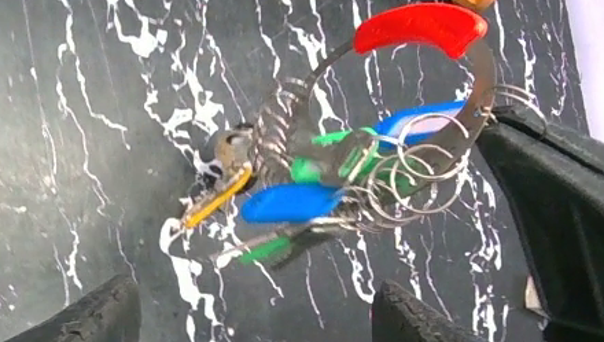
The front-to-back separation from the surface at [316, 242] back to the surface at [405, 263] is 22.6 cm.
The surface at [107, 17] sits 32.2 cm from the camera.
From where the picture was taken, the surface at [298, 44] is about 41.2 cm away.
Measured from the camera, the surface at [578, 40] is 69.8 cm away.
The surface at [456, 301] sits 48.0 cm from the camera.
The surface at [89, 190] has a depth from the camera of 29.8 cm.
